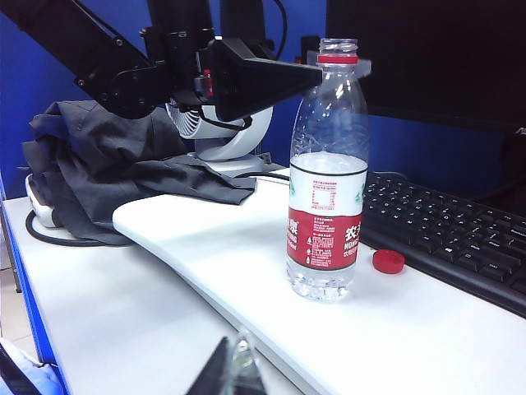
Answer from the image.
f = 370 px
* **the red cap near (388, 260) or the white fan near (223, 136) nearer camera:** red cap
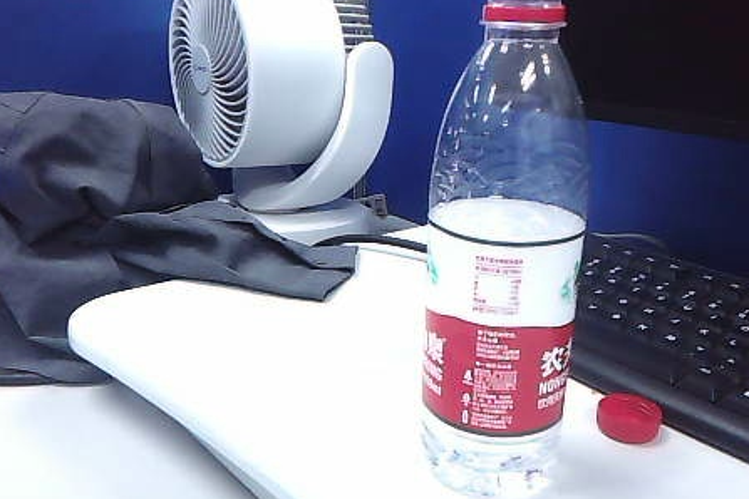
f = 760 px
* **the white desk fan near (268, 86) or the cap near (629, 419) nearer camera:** cap
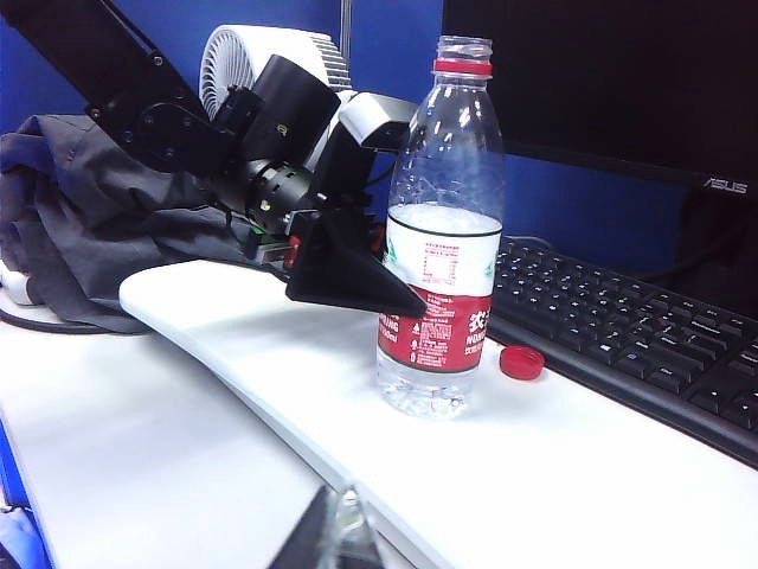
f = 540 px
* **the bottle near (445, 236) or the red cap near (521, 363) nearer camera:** bottle
